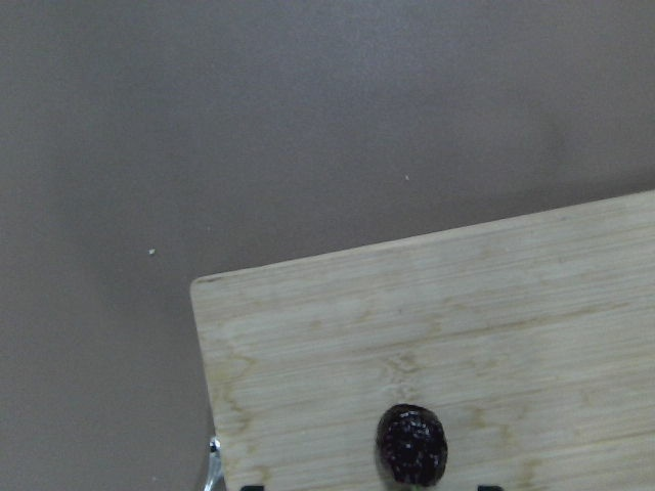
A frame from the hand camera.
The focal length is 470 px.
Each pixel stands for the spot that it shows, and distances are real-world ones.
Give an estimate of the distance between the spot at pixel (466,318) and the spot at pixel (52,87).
approx 19.9 cm
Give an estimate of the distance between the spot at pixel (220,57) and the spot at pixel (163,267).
approx 9.3 cm
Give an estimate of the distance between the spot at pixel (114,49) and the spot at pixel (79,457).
approx 17.6 cm
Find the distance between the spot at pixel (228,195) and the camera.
Approximately 20.1 cm.
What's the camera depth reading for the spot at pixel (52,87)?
Approximately 20.4 cm.
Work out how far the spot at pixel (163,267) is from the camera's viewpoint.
Around 20.2 cm.
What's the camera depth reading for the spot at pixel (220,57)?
20.2 cm or so.
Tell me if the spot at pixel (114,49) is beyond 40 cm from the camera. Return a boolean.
False
